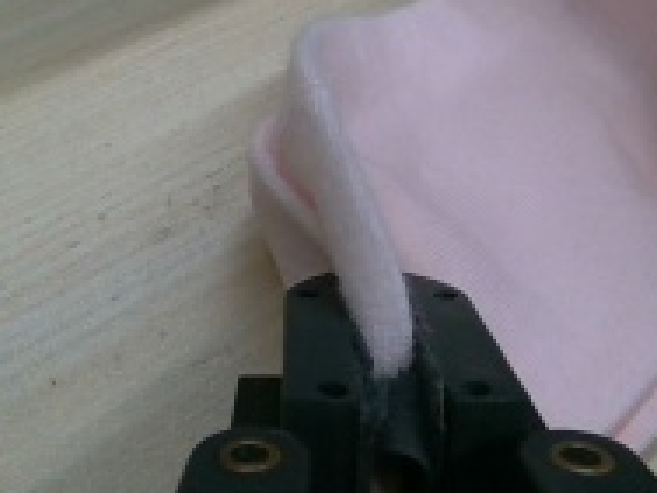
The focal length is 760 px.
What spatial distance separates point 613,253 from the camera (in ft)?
0.421

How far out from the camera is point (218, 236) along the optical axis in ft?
0.421

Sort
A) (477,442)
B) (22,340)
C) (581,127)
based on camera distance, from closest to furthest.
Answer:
(477,442) → (22,340) → (581,127)

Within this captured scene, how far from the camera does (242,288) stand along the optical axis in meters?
0.125

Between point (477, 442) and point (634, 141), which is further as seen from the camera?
point (634, 141)

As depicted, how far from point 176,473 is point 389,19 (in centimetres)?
8.9

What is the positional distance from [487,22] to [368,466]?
107 millimetres

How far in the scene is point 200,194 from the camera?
13.2cm

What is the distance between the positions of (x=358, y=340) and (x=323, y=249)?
0.055ft

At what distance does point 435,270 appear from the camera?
0.117m

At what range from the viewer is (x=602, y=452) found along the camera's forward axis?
0.223ft

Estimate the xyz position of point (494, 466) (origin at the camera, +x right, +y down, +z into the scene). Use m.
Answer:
(0.016, 0.021, 0.072)

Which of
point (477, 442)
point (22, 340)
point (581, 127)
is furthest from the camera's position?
point (581, 127)

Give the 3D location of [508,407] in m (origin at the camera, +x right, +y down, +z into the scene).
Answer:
(0.017, 0.015, 0.072)

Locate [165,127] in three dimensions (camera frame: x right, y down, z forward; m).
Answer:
(-0.029, -0.021, 0.136)

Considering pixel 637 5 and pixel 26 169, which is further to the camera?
pixel 637 5

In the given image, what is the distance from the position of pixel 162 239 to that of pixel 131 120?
0.025 meters

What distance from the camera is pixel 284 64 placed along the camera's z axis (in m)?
0.151

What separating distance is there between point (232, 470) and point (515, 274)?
0.231 ft

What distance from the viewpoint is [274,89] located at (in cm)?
14.7

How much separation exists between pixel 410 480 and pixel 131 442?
4.9 centimetres

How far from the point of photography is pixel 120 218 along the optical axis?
0.412ft
